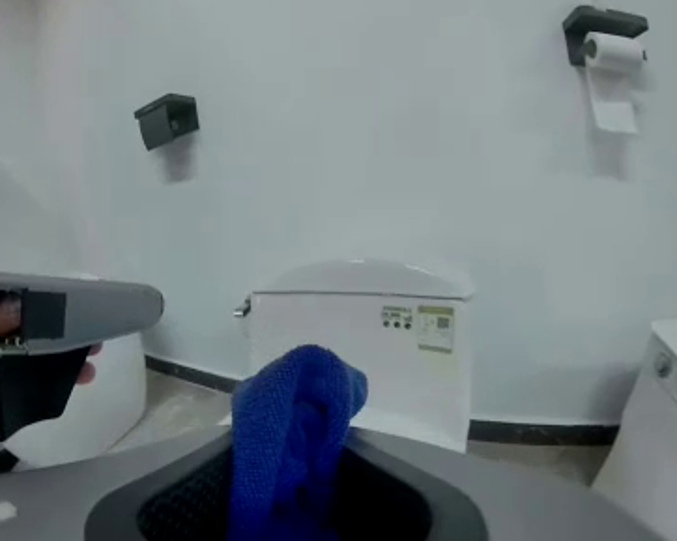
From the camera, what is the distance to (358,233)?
2.342 feet

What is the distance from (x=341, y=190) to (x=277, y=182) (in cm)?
17.8

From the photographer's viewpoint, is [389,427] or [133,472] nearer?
[133,472]

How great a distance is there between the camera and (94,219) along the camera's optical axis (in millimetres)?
1006

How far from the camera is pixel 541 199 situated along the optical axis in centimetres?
56.8

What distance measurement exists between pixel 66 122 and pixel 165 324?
1124mm

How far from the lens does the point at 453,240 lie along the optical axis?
0.654m

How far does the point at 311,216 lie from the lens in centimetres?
73.4

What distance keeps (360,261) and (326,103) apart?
1.437 ft

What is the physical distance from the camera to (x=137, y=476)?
5.1 centimetres

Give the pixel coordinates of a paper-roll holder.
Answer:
(603, 38)

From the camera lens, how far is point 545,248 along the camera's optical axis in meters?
0.595

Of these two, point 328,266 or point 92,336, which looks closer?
point 92,336

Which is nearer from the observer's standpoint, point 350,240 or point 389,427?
point 389,427

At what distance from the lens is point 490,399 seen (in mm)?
742

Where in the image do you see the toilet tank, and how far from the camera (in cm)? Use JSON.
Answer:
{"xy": [374, 332], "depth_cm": 44.4}

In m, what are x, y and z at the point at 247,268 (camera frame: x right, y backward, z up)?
(-0.281, -0.843, 0.007)

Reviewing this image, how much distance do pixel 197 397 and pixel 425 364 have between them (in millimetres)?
1028

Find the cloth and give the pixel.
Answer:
(287, 538)

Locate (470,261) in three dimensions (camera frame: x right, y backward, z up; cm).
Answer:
(31.5, -65.6, 2.3)
